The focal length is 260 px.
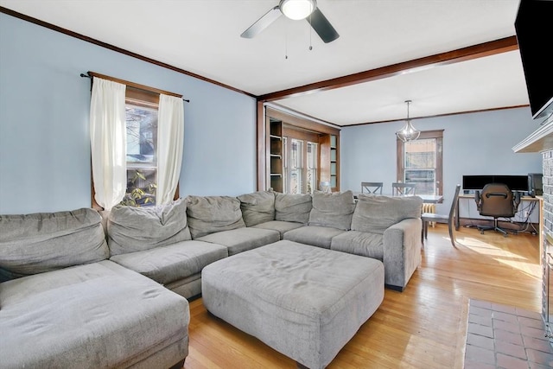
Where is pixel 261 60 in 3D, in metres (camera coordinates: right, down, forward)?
(-0.18, -1.47, 3.15)

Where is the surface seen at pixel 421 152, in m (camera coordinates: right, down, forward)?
(3.56, -0.79, 6.50)

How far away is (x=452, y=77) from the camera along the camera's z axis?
3701 millimetres

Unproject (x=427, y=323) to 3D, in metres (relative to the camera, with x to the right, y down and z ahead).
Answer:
(1.18, 1.09, 2.07)

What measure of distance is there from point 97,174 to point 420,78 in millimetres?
4210

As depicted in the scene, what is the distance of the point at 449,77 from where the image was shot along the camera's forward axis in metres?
3.70

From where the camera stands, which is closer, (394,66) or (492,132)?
(394,66)

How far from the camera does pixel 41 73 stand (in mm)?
2330

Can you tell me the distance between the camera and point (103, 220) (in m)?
2.58

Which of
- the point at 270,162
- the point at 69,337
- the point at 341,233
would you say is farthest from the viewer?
the point at 270,162

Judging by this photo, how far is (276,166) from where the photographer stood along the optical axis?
5.31m

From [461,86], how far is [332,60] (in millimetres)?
2405

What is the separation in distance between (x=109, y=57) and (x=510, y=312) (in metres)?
4.38

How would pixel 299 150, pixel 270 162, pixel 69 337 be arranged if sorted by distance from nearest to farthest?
1. pixel 69 337
2. pixel 270 162
3. pixel 299 150

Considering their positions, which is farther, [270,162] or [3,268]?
[270,162]

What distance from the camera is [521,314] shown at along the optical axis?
2098mm

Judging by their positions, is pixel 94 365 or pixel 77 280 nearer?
pixel 94 365

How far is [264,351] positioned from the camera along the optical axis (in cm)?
176

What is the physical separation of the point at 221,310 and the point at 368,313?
1.10 m

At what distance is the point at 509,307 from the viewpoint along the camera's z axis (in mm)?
2244

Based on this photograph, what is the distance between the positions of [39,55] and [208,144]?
6.32 feet

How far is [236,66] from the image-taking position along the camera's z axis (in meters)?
3.33

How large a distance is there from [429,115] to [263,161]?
13.7ft
